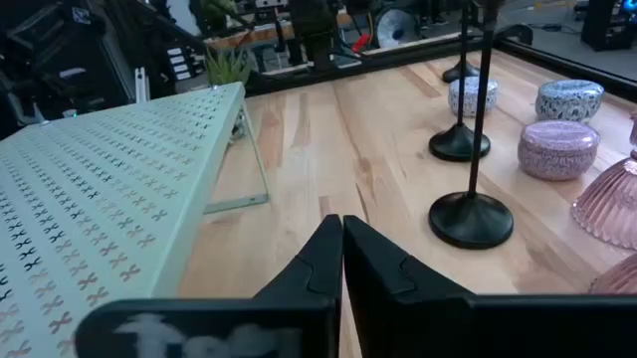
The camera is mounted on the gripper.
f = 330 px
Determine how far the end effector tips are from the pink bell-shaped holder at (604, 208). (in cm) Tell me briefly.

Measured from the fingertips, the pink bell-shaped holder at (604, 208) is 24.8cm away.

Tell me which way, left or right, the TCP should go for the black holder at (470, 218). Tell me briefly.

The black holder at (470, 218) lies to the gripper's right.

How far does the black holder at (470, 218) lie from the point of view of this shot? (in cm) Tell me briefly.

Looking through the camera, the black holder at (470, 218) is about 27.2cm away.

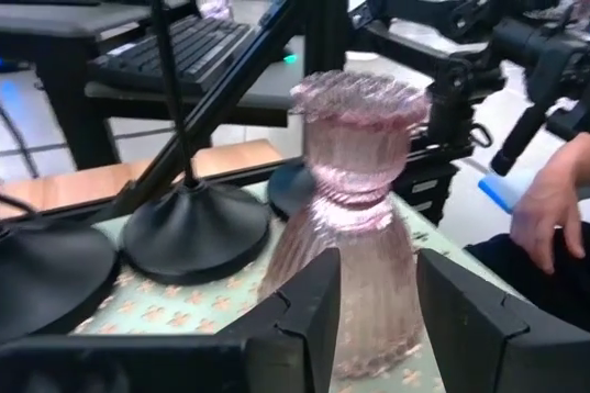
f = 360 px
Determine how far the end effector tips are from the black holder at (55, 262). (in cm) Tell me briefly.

Measured from the fingertips, the black holder at (55, 262) is 12.5cm away.

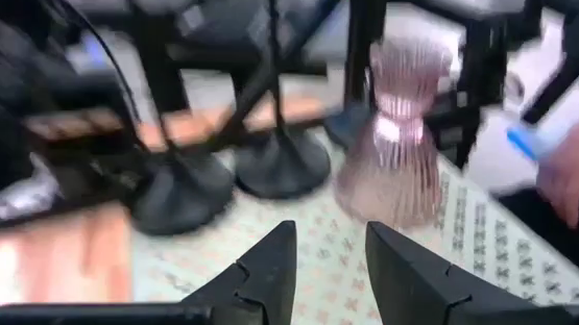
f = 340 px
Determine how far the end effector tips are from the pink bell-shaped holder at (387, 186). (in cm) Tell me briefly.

Measured from the fingertips, the pink bell-shaped holder at (387, 186) is 9.3cm away.

